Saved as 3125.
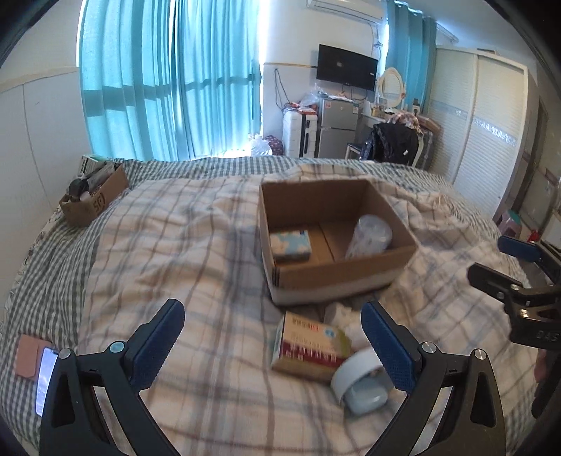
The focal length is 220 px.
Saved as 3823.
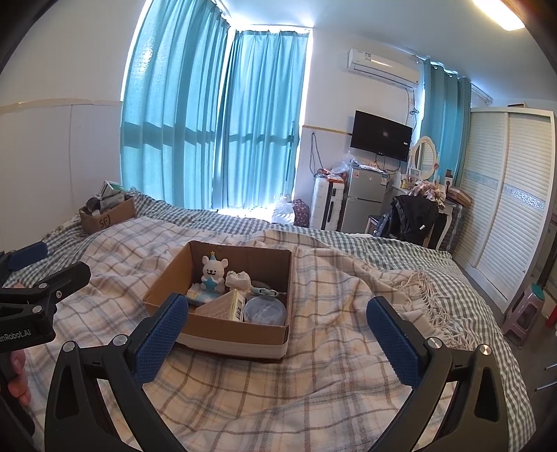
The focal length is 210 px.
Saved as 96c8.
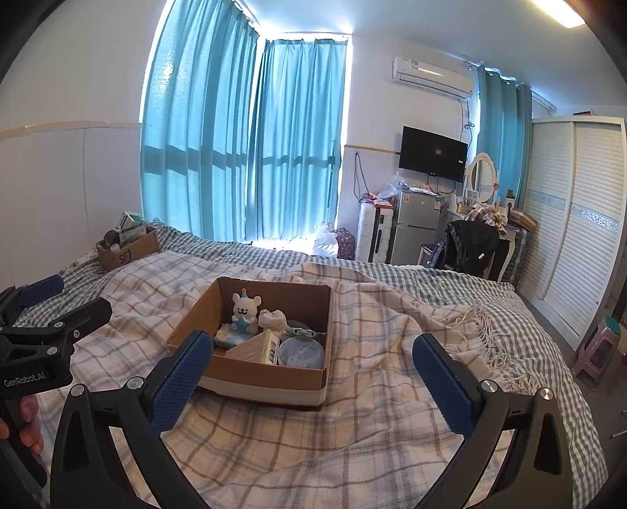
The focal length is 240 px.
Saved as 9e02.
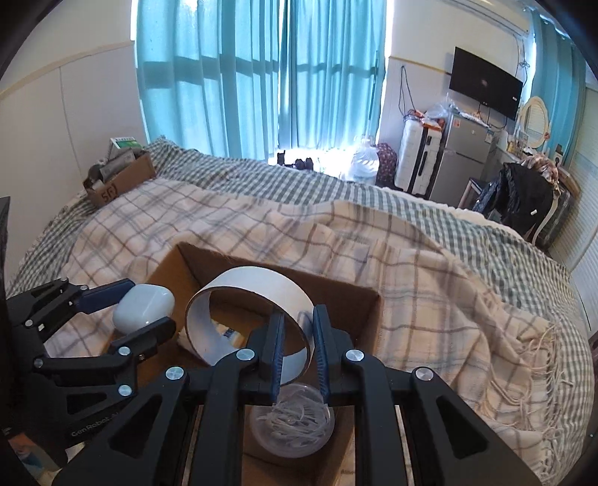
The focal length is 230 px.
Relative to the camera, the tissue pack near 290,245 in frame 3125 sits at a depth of 37.7 centimeters.
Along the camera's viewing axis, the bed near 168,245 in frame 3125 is 34.4 centimeters out.
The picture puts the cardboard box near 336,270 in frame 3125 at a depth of 25.2 centimeters.
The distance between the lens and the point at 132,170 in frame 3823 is 103.2 centimeters.
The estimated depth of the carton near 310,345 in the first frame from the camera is 22.7 centimeters.
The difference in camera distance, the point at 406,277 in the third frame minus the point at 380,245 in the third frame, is -143.0 centimeters.
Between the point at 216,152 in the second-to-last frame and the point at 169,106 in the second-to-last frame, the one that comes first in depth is the point at 169,106 in the second-to-last frame.
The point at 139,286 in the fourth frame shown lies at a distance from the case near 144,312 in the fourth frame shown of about 3.2 centimeters.
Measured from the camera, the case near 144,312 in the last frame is 13.2 centimeters away.
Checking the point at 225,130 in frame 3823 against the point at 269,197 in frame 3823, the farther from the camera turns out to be the point at 269,197 in frame 3823.
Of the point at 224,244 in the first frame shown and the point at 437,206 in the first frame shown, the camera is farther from the point at 437,206 in the first frame shown.
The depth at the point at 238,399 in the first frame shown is 14.7 centimeters.
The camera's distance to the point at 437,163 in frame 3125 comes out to 205.4 centimeters.
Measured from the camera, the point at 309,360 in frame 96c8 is 30.7 centimeters away.
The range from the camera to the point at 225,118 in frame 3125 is 209.3 centimeters.
